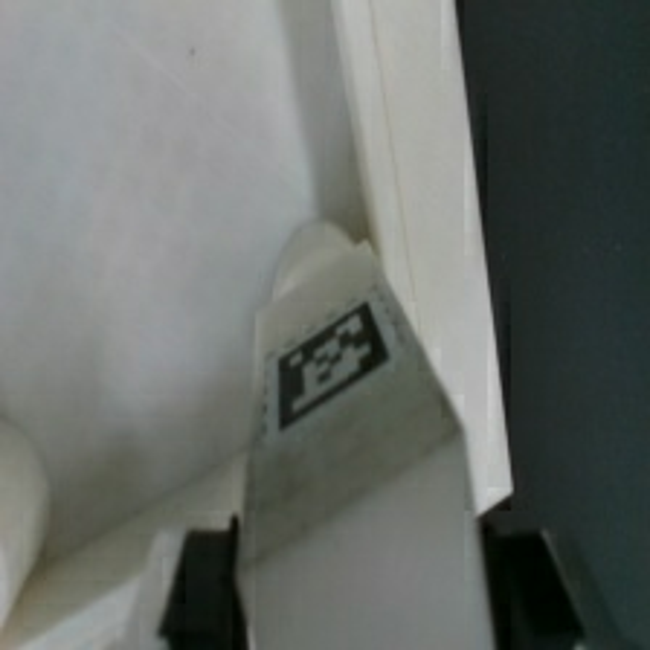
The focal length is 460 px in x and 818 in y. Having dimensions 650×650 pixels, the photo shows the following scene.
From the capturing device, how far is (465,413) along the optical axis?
13.7 cm

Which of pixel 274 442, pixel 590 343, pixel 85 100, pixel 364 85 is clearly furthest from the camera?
pixel 590 343

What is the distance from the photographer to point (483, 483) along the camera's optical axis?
0.142 m

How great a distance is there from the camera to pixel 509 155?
0.155 m

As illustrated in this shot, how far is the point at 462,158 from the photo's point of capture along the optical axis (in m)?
0.124

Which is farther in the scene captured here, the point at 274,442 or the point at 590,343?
the point at 590,343

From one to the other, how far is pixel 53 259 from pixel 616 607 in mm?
223

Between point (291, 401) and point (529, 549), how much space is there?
0.044 metres

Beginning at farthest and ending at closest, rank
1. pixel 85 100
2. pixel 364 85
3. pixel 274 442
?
pixel 85 100 → pixel 364 85 → pixel 274 442

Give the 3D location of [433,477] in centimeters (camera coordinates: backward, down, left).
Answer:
(-6.4, 1.2, -1.4)

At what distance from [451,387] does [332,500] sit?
0.256 feet

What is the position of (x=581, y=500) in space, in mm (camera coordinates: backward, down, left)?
(-179, 40, -98)

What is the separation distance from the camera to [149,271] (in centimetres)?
15.0

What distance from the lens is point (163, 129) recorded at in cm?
14.3

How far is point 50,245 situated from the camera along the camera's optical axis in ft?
0.479

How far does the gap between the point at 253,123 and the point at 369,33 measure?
0.044 m

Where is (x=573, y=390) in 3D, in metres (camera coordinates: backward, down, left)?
(-0.171, 0.015, -0.090)

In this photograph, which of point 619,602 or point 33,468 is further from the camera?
point 619,602

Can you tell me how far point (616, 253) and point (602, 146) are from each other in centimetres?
2.3

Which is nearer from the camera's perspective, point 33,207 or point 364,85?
point 364,85

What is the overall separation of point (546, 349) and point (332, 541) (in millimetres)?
130

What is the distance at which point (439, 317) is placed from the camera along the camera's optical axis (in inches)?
5.18

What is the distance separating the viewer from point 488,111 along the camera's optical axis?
0.499ft
